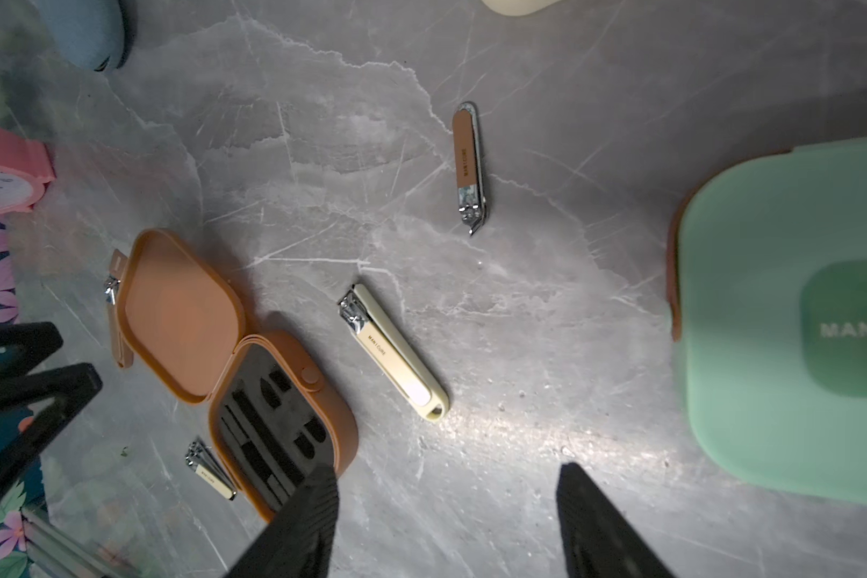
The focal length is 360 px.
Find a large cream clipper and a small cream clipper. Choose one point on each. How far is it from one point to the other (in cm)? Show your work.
Large cream clipper: at (392, 352), depth ≈ 20.2 cm
Small cream clipper: at (210, 469), depth ≈ 30.3 cm
Offset across the image ≈ 19.5 cm
Depth offset = 30.3 − 20.2 = 10.1 cm
Total distance = √(offset across the image² + depth offset²) = √(19.5² + 10.1²) = 22.0 cm
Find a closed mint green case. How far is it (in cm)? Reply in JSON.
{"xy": [809, 321], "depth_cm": 11.6}
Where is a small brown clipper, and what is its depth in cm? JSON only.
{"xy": [467, 168], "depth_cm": 17.7}
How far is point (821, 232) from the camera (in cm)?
11.3
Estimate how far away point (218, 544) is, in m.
0.315
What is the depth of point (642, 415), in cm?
16.4
